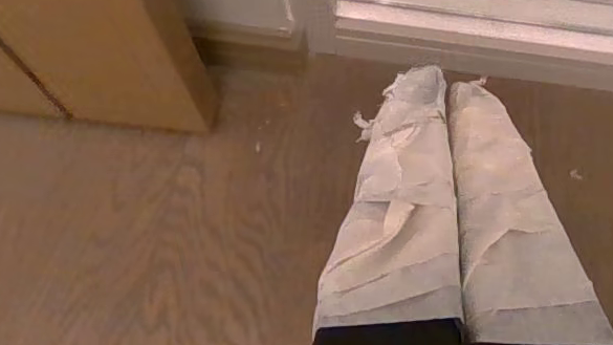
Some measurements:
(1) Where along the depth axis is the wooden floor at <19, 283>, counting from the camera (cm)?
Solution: 73.8 centimetres
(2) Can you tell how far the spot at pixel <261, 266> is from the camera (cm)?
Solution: 72.4 centimetres
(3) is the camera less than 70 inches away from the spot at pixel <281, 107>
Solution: yes
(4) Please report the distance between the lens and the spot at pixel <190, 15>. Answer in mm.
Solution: 742 millimetres
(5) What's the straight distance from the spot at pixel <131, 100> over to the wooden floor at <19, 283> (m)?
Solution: 0.223 metres
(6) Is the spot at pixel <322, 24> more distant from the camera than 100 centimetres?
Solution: no
